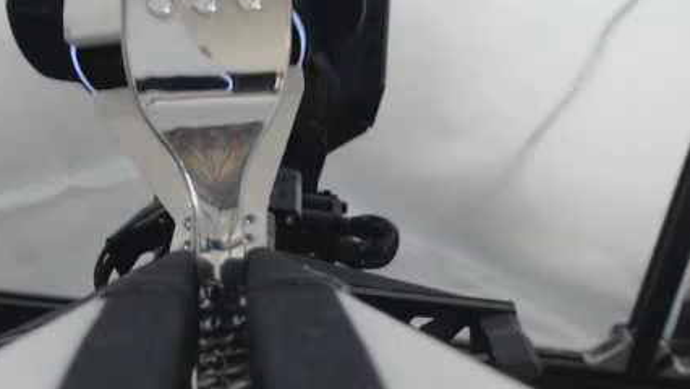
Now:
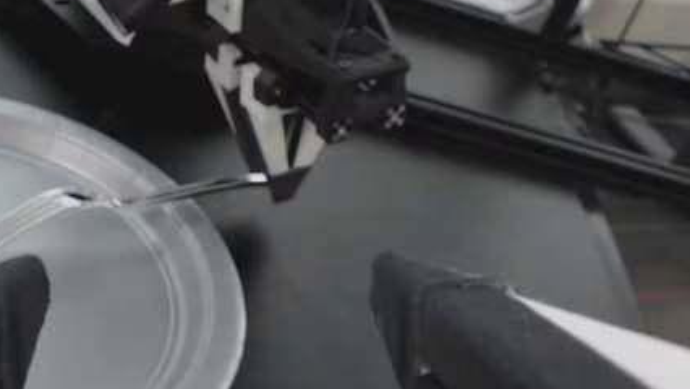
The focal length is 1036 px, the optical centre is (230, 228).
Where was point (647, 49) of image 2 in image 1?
out of view
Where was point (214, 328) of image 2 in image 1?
out of view
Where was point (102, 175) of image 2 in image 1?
out of view
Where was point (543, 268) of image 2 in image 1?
out of view
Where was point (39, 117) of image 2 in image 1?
out of view
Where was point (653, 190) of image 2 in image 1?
out of view
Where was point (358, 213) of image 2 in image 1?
out of view
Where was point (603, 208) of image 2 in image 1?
out of view
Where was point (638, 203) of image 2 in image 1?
out of view
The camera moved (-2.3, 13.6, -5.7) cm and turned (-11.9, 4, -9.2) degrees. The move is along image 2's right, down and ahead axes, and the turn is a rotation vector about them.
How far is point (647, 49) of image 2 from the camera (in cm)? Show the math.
Match in image 1: out of view, so can't triangulate
Depth by eye ≈ 84.5 cm
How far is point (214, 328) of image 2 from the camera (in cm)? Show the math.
Match in image 1: out of view, so can't triangulate
Depth by eye ≈ 47.9 cm
